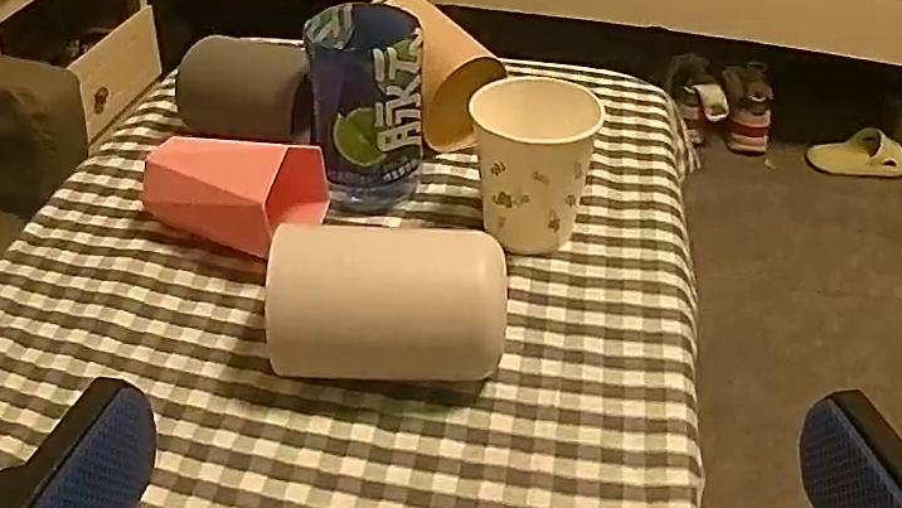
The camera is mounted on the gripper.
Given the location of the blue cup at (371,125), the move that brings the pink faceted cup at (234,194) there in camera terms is 6.6 cm right, 3.7 cm up and 3.9 cm forward.
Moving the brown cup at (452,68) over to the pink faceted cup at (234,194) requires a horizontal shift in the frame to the left.
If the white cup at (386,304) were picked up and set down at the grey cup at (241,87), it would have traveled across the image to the left.
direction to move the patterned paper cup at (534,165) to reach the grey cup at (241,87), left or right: left
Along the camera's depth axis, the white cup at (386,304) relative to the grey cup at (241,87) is closer.
